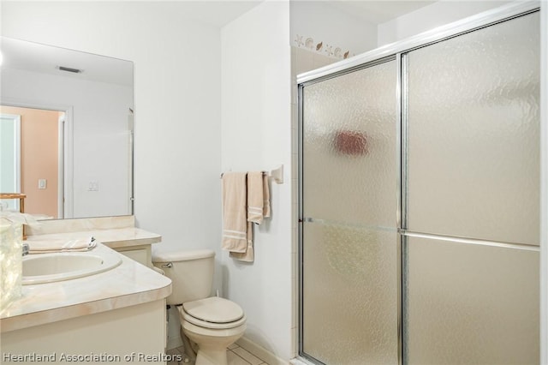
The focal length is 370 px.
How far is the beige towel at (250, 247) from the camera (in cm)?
258.4
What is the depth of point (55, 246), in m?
1.638
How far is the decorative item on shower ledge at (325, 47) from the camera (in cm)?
247.3
